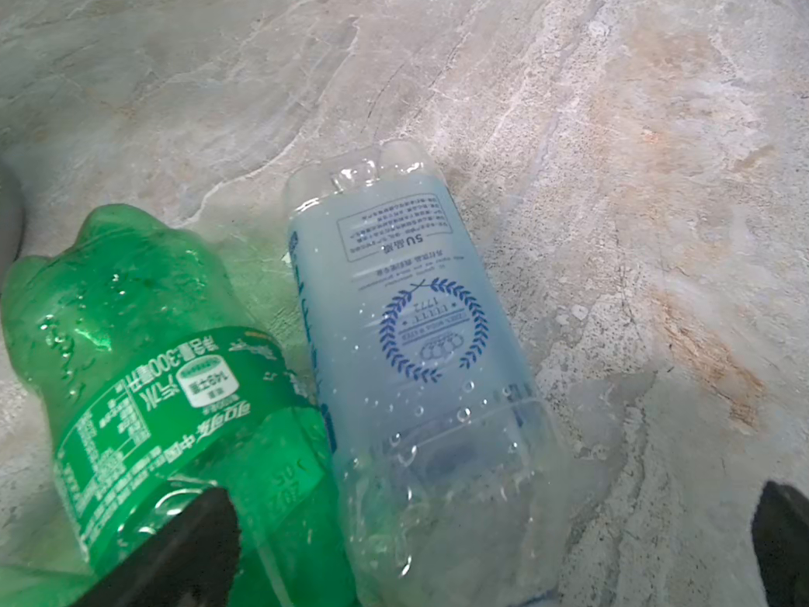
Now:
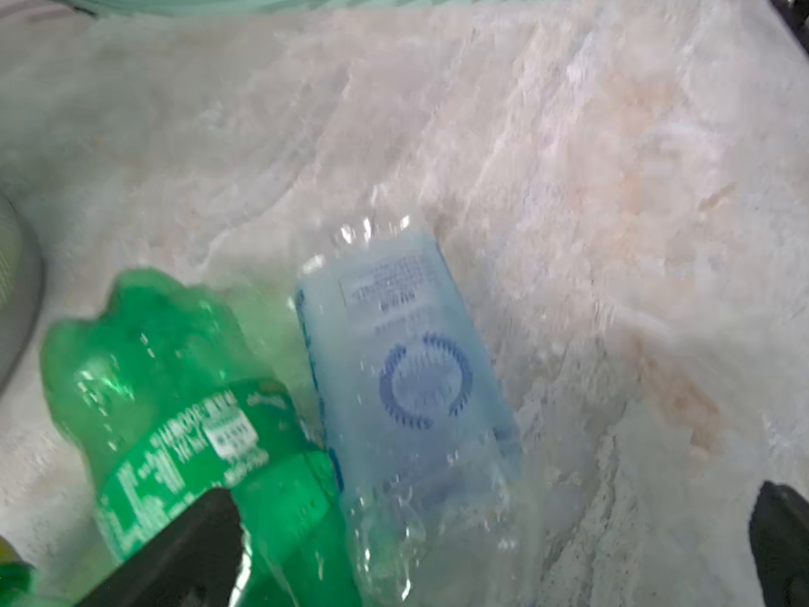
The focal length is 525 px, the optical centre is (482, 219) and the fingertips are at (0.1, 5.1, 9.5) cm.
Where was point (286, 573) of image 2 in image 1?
[271, 546]
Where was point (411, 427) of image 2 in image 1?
[416, 380]
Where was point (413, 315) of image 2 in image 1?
[421, 259]
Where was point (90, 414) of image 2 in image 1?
[51, 357]
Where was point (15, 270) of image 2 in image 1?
out of view
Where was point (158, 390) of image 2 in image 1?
[130, 335]
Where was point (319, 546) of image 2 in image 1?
[308, 516]
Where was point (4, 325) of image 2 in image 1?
out of view
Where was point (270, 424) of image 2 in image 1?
[254, 374]
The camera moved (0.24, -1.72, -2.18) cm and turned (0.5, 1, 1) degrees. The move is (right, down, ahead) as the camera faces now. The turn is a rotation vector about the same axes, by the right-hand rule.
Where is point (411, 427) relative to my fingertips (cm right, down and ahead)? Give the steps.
Match in image 1: (416, 380)
Lens distortion: small, but non-square pixels can throw off triangulation
Depth by eye ≈ 15.9 cm
Right of the camera ≈ -2.1 cm
Down from the camera ≈ 5.9 cm
From the fingertips = (right, down, depth) - fingertips = (-2.1, 5.9, 15.9) - (0.1, 5.1, 9.5) = (-2.2, 0.8, 6.4) cm
Would closing now pinch that exact spot? no
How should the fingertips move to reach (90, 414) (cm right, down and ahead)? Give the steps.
Match in image 1: (51, 357)
Lens distortion: small
Without the rotation = (51, 357) rotated by (-0.5, -1, -1) degrees = (37, 372)
Shift in x = 37 - 90 = -53 px
Pixels from centre = 37 - 482 = -445 px
Depth = (focal length · move right - pixels from centre · move ahead) / shift = (525 · 0.24 - (-445) · (-2.18)) / (-53) = (126 - 970.1) / (-53) = -844.1 / (-53) = 15.9 cm
Right of the camera ≈ -11.9 cm
Down from the camera ≈ 5.5 cm
From the fingertips = (right, down, depth) - fingertips = (-11.9, 5.5, 15.9) - (0.1, 5.1, 9.5) = (-12.0, 0.4, 6.4) cm
Would closing now pinch that exact spot? no
